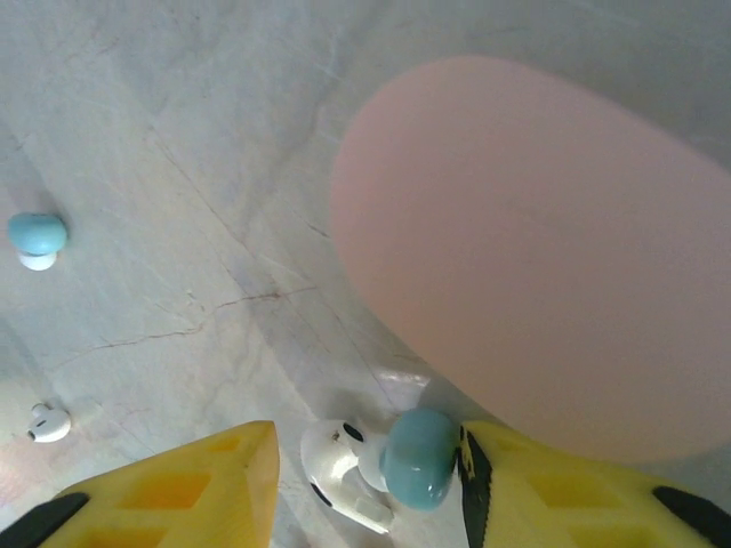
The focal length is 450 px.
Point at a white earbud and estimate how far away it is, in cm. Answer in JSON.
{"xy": [49, 427], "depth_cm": 20.6}
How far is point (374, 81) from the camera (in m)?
0.084
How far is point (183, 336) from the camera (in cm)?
14.3
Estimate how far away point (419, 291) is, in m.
0.092
